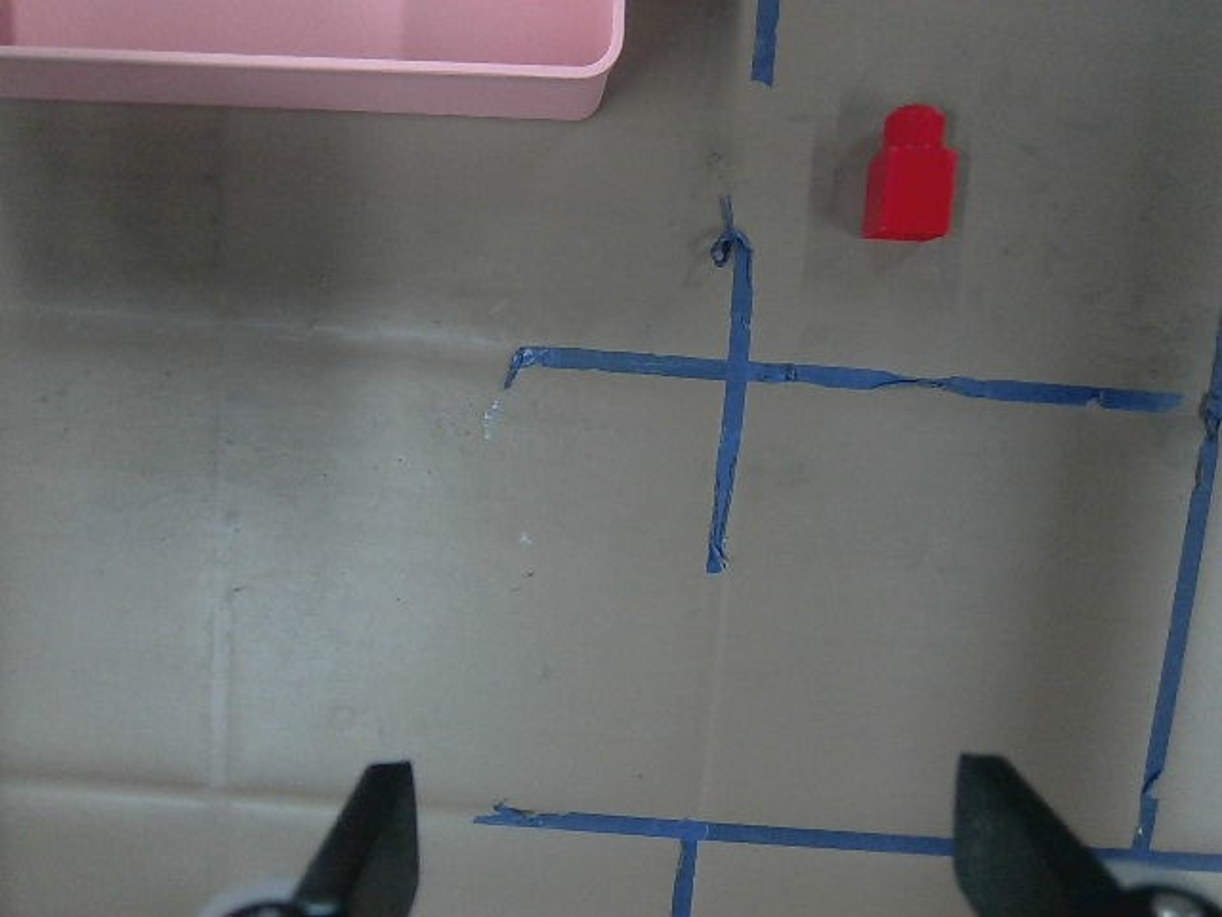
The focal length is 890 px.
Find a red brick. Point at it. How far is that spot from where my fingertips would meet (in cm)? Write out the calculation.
Where the fingertips would meet: pixel (680, 778), depth: about 16.0 cm
Red brick: pixel (909, 174), depth: about 39.2 cm
Forward = object depth - fingertip depth = 39.2 - 16.0 = 23.2 cm
Right of the fingertips: about 11.8 cm
Down from the fingertips: about -18.3 cm
Total distance = sqrt(forward^2 + right^2 + down^2) = sqrt(23.2^2 + 11.8^2 + (-18.3)^2) = 31.8 cm
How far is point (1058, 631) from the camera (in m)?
0.45
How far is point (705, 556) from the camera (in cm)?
44.8
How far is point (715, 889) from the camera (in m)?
0.47
